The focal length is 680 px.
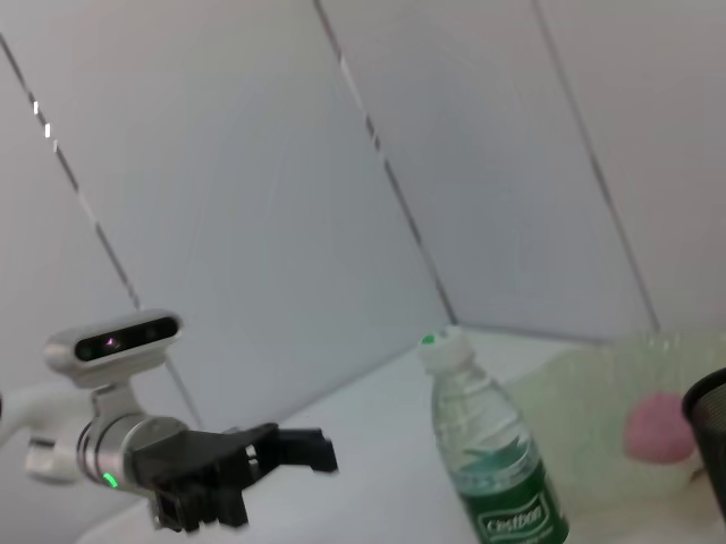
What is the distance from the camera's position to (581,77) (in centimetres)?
61.9

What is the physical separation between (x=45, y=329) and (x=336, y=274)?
0.381 meters

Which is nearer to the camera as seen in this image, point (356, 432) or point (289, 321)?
point (356, 432)

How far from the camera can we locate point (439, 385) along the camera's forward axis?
0.428 meters

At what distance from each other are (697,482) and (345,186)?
2.062ft

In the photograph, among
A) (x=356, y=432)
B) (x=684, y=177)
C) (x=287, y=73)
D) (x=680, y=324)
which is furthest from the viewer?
(x=287, y=73)

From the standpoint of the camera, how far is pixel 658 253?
638mm

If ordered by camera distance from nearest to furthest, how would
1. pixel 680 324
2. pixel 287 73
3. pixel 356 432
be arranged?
1. pixel 680 324
2. pixel 356 432
3. pixel 287 73

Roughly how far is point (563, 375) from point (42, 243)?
0.628 meters

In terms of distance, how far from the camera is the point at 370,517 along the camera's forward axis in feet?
2.012

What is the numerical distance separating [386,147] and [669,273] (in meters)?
0.463

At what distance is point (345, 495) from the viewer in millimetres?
671

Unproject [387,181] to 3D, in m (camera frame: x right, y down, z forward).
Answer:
(0.025, -0.135, 1.007)

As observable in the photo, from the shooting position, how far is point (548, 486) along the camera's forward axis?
16.99 inches

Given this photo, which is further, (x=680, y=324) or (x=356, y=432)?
(x=356, y=432)

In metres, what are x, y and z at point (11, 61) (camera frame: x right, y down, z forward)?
(-0.427, -0.252, 0.824)

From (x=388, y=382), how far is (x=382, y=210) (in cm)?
25.2

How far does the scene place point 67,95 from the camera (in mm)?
846

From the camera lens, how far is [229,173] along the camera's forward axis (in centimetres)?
92.2

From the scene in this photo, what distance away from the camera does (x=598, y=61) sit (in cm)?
59.4

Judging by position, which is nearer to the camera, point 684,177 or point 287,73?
point 684,177

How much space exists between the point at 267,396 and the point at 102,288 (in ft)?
0.860

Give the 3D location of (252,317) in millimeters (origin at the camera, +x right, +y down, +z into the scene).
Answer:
(-163, 61, 947)
